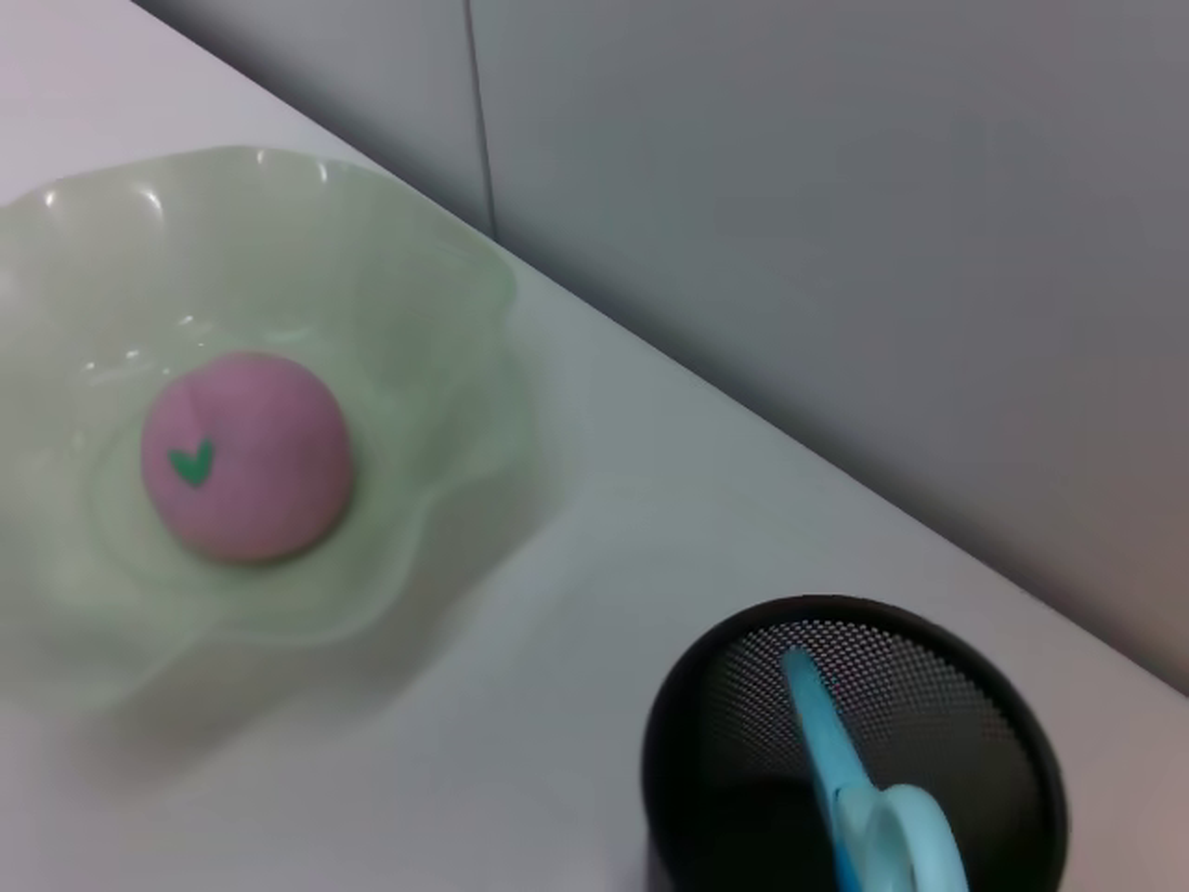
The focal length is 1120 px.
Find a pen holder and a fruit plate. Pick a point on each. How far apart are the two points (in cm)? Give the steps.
Pen holder: at (994, 714), depth ≈ 24.0 cm
Fruit plate: at (437, 307), depth ≈ 39.6 cm
Offset across the image ≈ 17.7 cm
Depth offset = 39.6 − 24.0 = 15.6 cm
Distance = √(offset across the image² + depth offset²) = √(17.7² + 15.6²) = 23.6 cm
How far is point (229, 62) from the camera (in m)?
0.577
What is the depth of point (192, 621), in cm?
35.9
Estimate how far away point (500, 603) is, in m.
0.364
